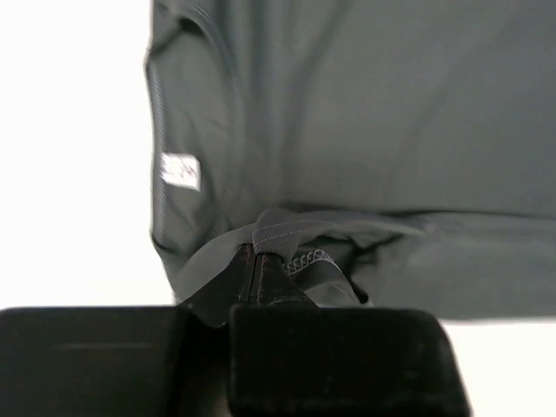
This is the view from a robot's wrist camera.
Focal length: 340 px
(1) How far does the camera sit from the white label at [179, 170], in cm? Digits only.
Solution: 25.5
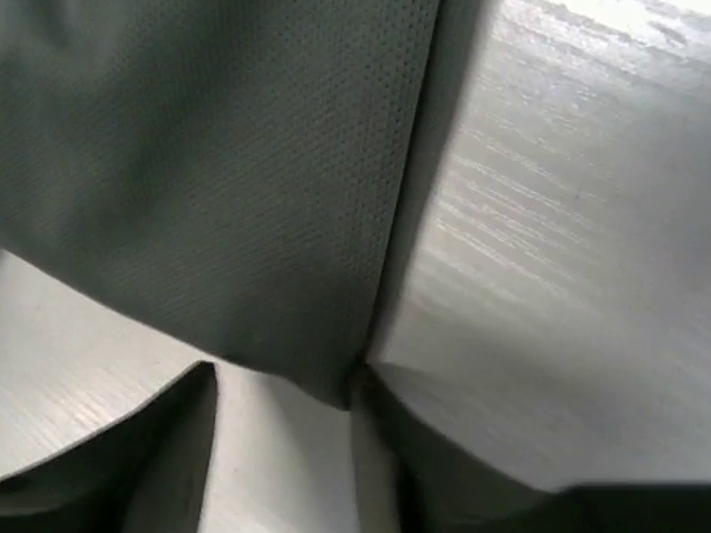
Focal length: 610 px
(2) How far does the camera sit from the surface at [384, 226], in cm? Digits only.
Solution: 13.1
